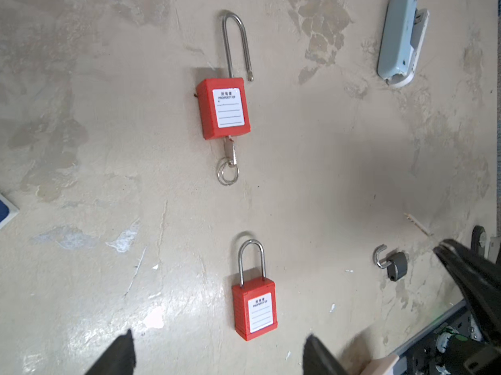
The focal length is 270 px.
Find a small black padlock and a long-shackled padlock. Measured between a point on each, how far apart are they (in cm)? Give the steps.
Small black padlock: pixel (395, 262), depth ≈ 37.8 cm
Long-shackled padlock: pixel (219, 93), depth ≈ 22.7 cm
Difference in the image plane ≈ 29.9 cm
Depth difference = 37.8 − 22.7 = 15.1 cm
Distance = √(difference in the image plane² + depth difference²) = √(29.9² + 15.1²) = 33.5 cm
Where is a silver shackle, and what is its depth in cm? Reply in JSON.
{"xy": [251, 242], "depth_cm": 27.2}
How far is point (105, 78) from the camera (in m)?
0.205
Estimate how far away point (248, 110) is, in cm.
26.6
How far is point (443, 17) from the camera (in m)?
0.432
